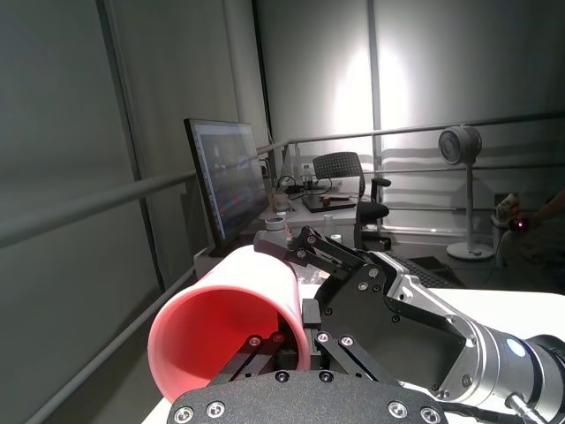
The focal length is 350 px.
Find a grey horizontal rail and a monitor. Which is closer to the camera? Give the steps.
Grey horizontal rail: at (48, 218), depth ≈ 61.5 cm
Monitor: at (222, 146), depth ≈ 108.9 cm
Depths: 61.5 < 108.9
Closer: grey horizontal rail
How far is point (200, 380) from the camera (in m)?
0.172
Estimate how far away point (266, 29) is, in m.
2.991
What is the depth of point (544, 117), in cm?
251.7
